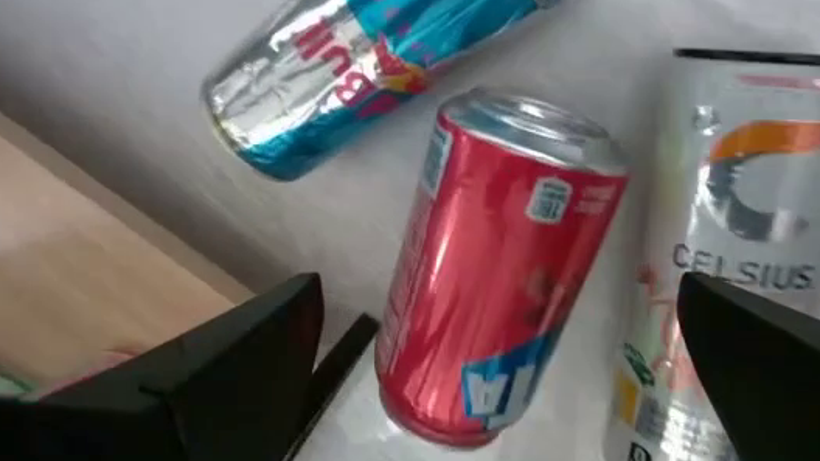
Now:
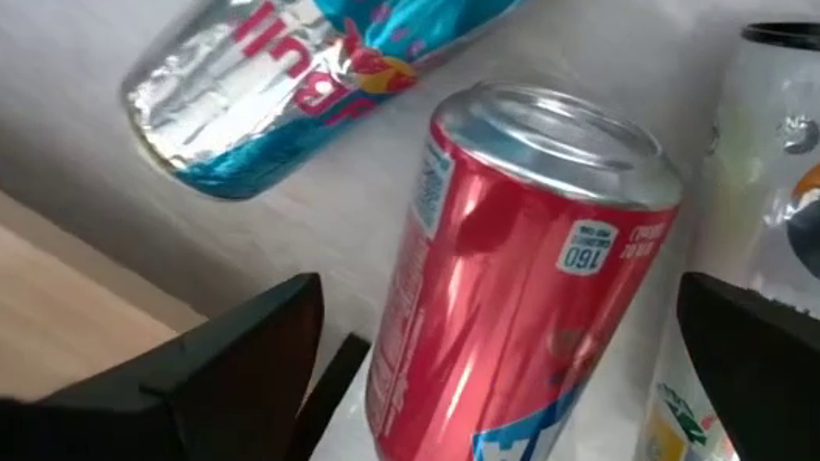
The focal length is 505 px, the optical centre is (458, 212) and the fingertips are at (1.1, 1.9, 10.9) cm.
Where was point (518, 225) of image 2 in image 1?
[500, 184]
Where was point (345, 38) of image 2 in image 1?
[377, 46]
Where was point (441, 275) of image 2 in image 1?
[440, 227]
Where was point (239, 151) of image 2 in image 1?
[289, 134]
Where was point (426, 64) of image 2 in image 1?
[436, 70]
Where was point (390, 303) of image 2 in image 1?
[400, 266]
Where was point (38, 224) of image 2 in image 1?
[117, 202]
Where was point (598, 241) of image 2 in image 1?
[557, 195]
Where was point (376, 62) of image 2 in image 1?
[399, 67]
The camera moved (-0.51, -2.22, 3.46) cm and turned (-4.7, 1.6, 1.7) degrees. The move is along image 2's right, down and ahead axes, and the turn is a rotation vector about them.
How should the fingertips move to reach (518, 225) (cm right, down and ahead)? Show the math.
In image 1: (500, 184)
Lens distortion: small
With the camera's turn undone = (500, 184) rotated by (4.7, -1.6, -1.7) degrees = (485, 141)
Disparity in y = 141 - 225 = -84 px
Pixels from centre = 141 - 212 = -71 px
Depth = (focal length × move down - pixels from centre × move ahead) / disparity = (505 × (-2.22) - (-71) × 3.46) / (-84) = (-1121.1 - (-245.66)) / (-84) = -875.44 / (-84) = 10.4 cm
Right of the camera = (x - centre x) × depth / focal length = (518 - 458) × 10.4 / 505 = 1.2 cm
Down from the camera = (y - centre y) × depth / focal length = (225 - 212) × 10.4 / 505 = 0.3 cm
From the fingertips = (right, down, depth) - fingertips = (1.2, 0.3, 10.4) - (1.1, 1.9, 10.9) = (0.1, -1.6, -0.5) cm
If I closed now, would that point be between the fingertips? maybe
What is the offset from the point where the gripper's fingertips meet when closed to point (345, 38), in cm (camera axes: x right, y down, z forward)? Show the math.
In image 1: (377, 46)
Lens distortion: small
With the camera's turn undone = (377, 46) rotated by (4.7, -1.6, -1.7) degrees = (354, 1)
Disparity in y = 1 - 38 = -37 px
Pixels from centre = 1 - 212 = -211 px
Depth = (focal length × move down - pixels from centre × move ahead) / disparity = (505 × (-2.22) - (-211) × 3.46) / (-37) = (-1121.1 - (-730.06)) / (-37) = -391.04 / (-37) = 10.6 cm
Right of the camera = (x - centre x) × depth / focal length = (345 - 458) × 10.6 / 505 = -2.4 cm
Down from the camera = (y - centre y) × depth / focal length = (38 - 212) × 10.6 / 505 = -3.7 cm
From the fingertips = (right, down, depth) - fingertips = (-2.4, -3.7, 10.6) - (1.1, 1.9, 10.9) = (-3.5, -5.6, -0.3) cm
If I closed now, would that point be between the fingertips? no
